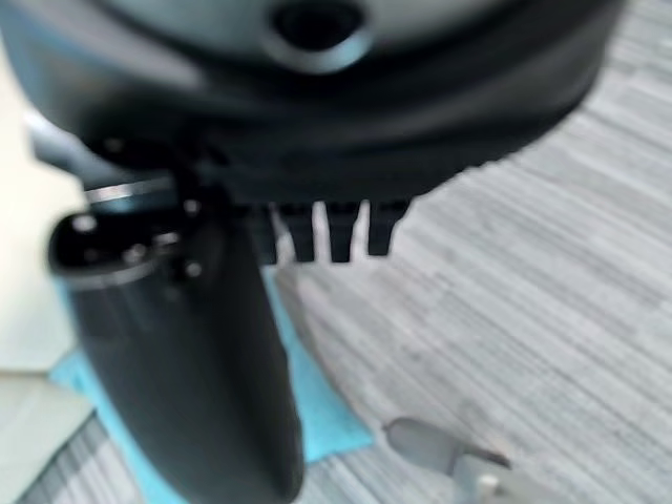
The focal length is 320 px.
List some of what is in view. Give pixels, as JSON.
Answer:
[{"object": "floor cushion", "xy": [321, 405]}]

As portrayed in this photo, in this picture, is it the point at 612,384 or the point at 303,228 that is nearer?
the point at 303,228

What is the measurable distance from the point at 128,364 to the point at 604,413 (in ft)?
2.121

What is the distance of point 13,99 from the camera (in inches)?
18.07

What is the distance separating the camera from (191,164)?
0.058 m

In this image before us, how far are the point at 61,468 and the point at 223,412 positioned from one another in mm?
945

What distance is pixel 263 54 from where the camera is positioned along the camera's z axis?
4.2 cm

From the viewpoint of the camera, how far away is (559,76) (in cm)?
4.8

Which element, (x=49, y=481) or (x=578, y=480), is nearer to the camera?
(x=578, y=480)

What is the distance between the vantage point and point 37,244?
1.275 feet

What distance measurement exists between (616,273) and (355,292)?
1.457ft

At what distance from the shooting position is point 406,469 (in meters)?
0.534

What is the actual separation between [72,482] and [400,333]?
81.8 cm

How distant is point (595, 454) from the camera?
46.9cm

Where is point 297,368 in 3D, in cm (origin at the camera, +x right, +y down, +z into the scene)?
(-6.7, 18.6, 56.3)

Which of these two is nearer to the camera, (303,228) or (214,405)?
(214,405)

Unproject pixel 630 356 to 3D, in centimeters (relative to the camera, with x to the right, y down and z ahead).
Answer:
(45.7, 14.5, 49.0)

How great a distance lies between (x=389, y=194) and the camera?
2.80 inches
